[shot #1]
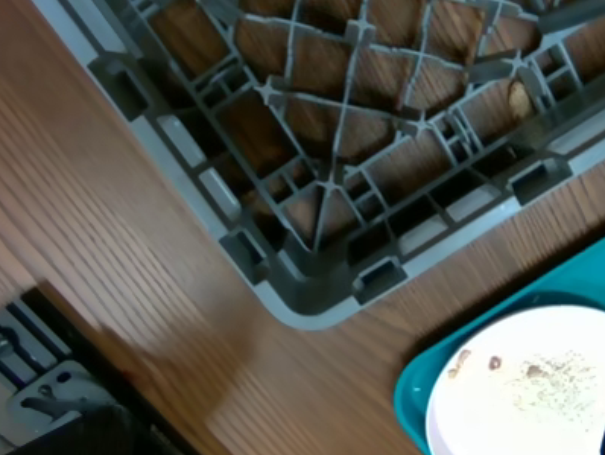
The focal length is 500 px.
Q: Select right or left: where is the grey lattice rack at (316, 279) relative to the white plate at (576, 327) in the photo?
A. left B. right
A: A
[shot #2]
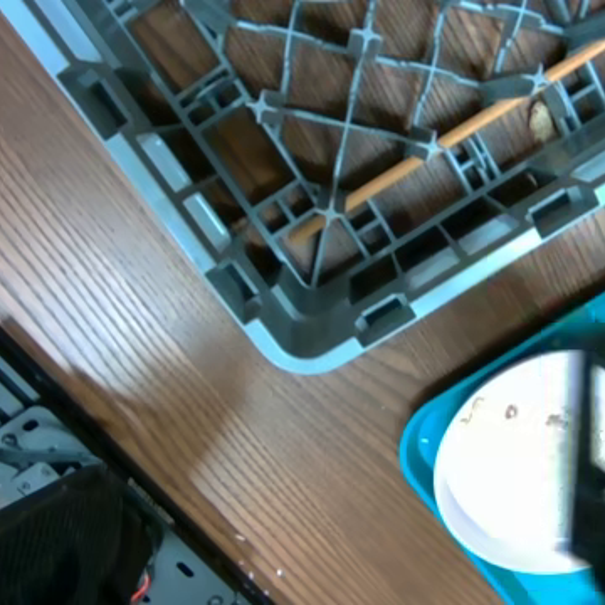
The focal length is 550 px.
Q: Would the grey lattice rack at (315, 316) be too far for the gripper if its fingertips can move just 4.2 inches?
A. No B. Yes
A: B
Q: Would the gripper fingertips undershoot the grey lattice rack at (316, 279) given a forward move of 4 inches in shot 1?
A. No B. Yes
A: B
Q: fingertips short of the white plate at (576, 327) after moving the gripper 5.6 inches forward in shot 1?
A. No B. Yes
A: B
